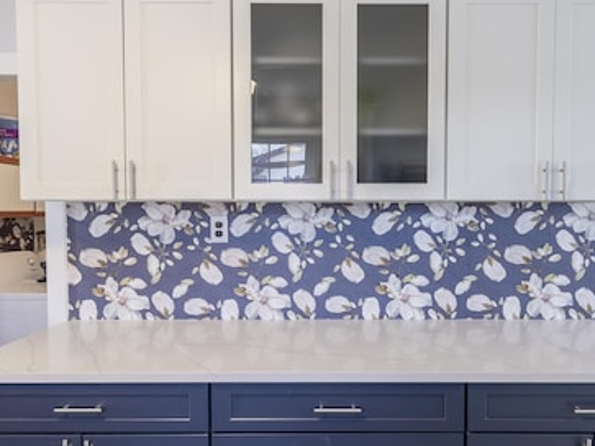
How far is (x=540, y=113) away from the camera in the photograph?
1.86 m

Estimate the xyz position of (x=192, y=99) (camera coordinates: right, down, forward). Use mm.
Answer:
(-371, -444, 1953)

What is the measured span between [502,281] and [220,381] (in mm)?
1260

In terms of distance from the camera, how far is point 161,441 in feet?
5.33

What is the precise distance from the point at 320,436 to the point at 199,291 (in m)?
0.91

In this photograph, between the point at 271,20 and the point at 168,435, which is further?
the point at 271,20

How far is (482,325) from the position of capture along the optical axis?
2112mm

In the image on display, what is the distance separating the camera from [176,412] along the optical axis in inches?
63.9

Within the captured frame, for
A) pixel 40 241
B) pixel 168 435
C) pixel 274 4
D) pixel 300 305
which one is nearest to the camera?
pixel 168 435

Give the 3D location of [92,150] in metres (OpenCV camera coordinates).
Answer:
(-0.73, -0.26, 1.99)

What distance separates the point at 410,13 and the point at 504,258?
3.45 feet

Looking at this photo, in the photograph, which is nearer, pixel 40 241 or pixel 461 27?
pixel 461 27

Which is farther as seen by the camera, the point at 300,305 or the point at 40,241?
the point at 40,241

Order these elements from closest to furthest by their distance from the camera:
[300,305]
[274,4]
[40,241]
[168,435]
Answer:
[168,435], [274,4], [300,305], [40,241]

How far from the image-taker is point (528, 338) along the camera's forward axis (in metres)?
1.91

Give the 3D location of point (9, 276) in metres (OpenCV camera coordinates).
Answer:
(-1.87, 0.35, 3.65)

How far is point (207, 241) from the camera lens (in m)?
2.28

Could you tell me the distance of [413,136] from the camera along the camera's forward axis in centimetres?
190

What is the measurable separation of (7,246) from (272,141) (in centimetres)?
295

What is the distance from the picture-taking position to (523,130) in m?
1.87

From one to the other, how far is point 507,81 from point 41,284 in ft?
10.2

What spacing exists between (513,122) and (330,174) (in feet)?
2.25

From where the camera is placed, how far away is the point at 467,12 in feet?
6.11
